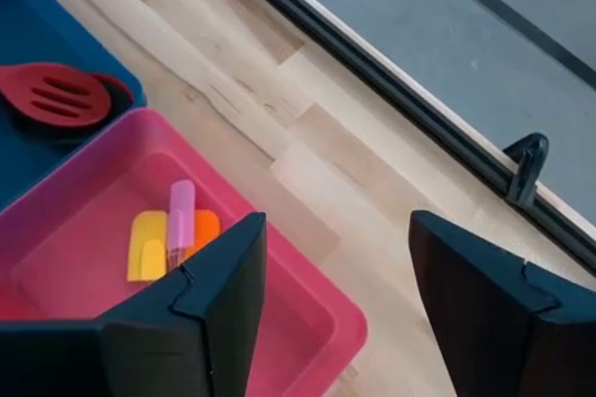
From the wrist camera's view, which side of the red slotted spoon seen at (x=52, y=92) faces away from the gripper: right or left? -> left
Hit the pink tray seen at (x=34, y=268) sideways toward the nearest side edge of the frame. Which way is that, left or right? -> left
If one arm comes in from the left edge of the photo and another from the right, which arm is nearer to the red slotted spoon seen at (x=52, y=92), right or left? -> left
